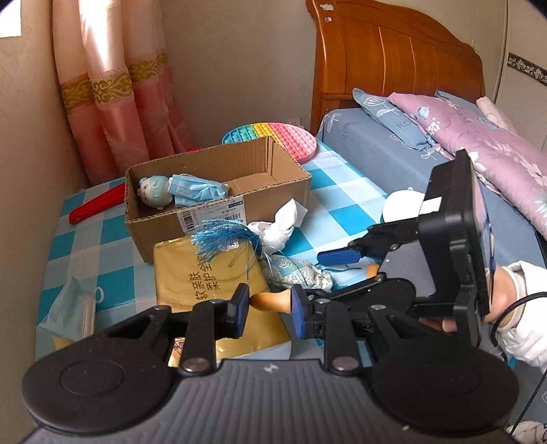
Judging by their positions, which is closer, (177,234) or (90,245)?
(177,234)

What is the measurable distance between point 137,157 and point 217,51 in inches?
27.80

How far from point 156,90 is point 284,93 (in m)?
0.77

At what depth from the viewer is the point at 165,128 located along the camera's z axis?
1.909ft

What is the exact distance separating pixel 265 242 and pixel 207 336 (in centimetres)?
21.6

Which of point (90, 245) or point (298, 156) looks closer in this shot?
point (90, 245)

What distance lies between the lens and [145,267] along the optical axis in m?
0.28

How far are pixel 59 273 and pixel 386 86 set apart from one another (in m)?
1.43

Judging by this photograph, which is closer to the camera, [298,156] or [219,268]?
[219,268]

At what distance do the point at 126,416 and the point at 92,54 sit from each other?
54.3 centimetres

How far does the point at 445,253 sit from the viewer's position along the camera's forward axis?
101 millimetres

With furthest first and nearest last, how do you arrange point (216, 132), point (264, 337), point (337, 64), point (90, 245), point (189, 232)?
point (216, 132), point (337, 64), point (90, 245), point (189, 232), point (264, 337)

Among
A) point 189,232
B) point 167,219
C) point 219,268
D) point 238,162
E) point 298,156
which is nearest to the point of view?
point 219,268

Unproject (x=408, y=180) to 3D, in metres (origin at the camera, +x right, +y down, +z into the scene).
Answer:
(0.433, -0.156, 0.713)

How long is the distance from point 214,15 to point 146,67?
59.1 centimetres

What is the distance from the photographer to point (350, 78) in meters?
0.97

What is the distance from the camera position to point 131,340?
6.3 centimetres

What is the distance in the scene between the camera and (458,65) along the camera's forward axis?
1.14 metres

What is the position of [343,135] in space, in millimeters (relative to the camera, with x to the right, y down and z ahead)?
(297, -383, 960)

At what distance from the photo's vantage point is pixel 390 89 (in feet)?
3.50

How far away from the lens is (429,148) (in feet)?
2.62

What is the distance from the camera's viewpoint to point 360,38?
2.888 ft

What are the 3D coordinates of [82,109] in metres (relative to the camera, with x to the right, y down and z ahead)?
(-0.418, -0.266, 0.402)
